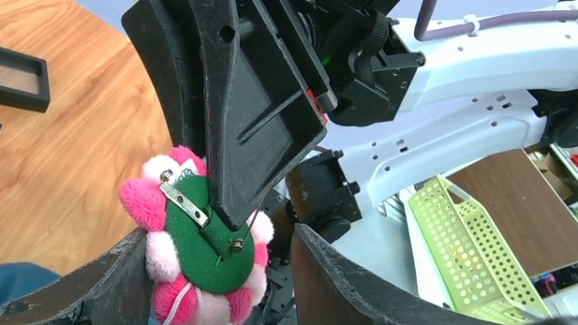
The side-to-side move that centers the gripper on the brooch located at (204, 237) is 0.007 metres to the left.
